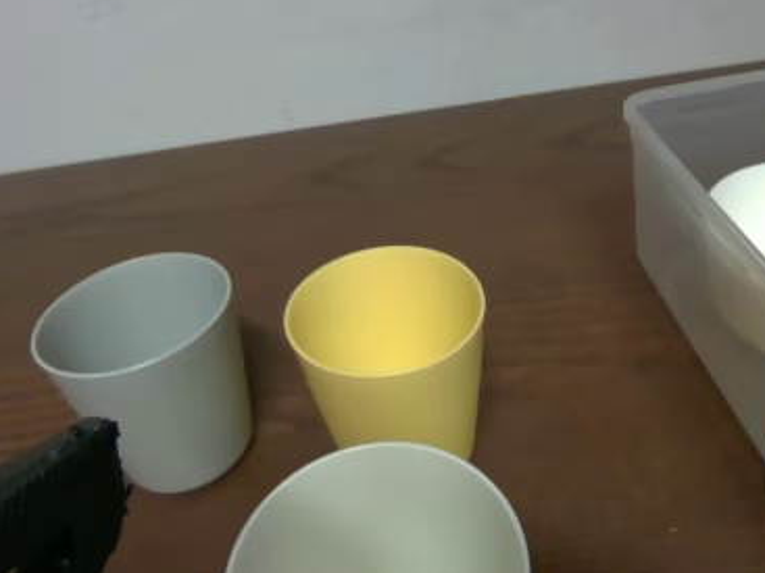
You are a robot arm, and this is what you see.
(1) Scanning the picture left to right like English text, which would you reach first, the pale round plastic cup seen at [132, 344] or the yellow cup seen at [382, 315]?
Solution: the pale round plastic cup
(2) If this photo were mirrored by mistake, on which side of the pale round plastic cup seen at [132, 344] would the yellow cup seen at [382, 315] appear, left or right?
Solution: left
